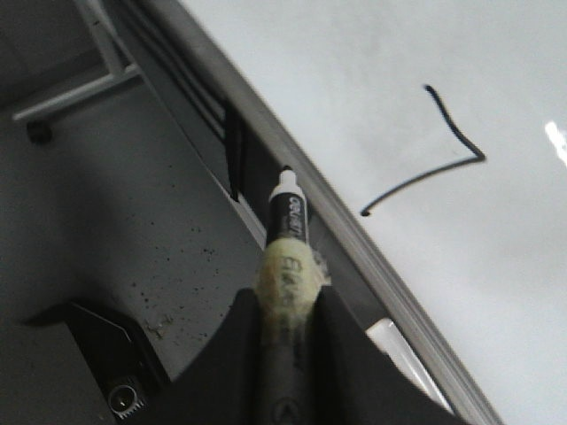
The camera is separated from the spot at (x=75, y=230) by 43.5 in.
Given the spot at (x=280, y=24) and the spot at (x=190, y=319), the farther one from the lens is the spot at (x=190, y=319).
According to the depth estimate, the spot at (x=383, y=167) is 9.8 in from the camera.
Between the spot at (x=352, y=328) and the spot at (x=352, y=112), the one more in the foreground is the spot at (x=352, y=328).
